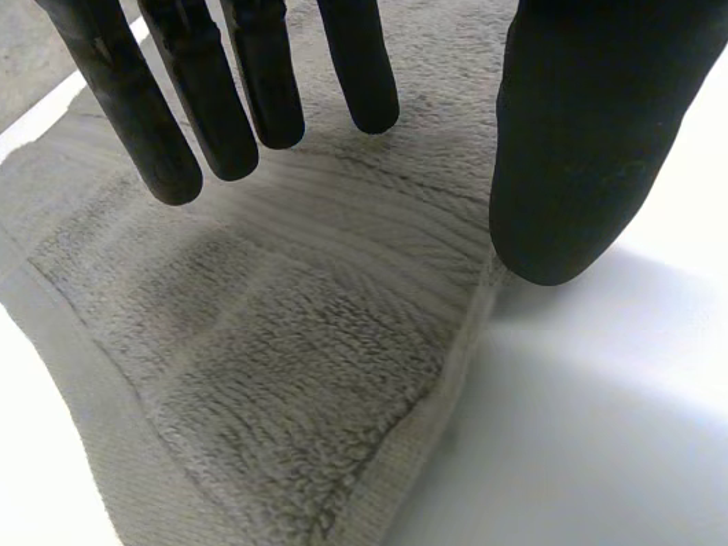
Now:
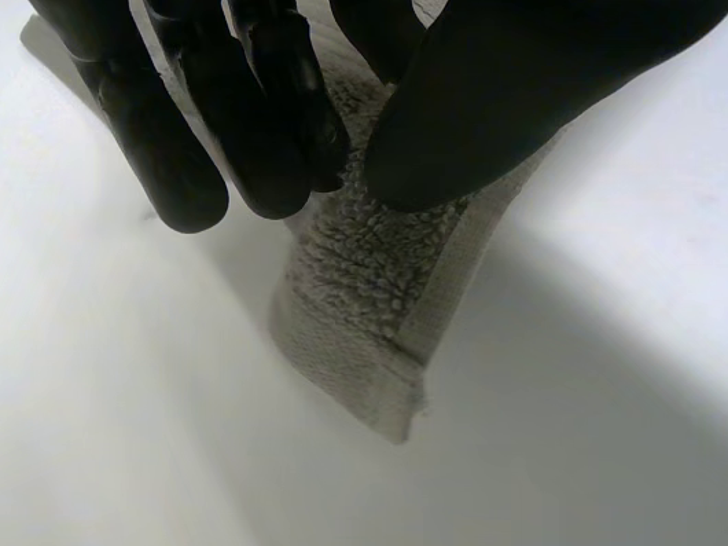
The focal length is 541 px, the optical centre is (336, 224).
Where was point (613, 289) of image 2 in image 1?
out of view
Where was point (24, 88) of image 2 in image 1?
out of view
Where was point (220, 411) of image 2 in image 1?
out of view
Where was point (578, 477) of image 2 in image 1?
out of view
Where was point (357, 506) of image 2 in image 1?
out of view
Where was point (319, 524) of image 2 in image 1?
out of view
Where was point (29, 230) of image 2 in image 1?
out of view
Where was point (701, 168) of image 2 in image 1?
out of view
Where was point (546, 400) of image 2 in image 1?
out of view
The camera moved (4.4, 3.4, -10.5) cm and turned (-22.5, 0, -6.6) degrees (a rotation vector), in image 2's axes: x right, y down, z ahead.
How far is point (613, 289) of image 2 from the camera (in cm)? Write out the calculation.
Match in image 1: out of view, so can't triangulate
Depth by eye ~ 14.2 cm
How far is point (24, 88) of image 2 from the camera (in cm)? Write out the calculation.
Match in image 1: out of view, so can't triangulate
Depth by eye ~ 31.1 cm
